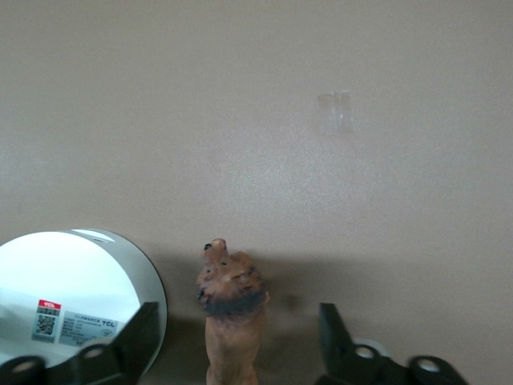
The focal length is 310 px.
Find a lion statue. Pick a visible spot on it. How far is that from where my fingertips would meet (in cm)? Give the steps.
Where the fingertips would meet: at (239, 313), depth: about 16.4 cm
Lion statue: at (233, 322), depth: about 14.4 cm
Ahead = object depth - fingertip depth = 14.4 - 16.4 = -2.0 cm
Right of the fingertips: about -0.1 cm
Down from the fingertips: about -0.4 cm
Distance = sqrt(ahead^2 + right^2 + down^2) = sqrt((-2.0)^2 + (-0.1)^2 + (-0.4)^2) = 2.0 cm
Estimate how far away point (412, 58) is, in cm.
21.2
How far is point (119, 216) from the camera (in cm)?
21.7
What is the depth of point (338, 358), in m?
0.11
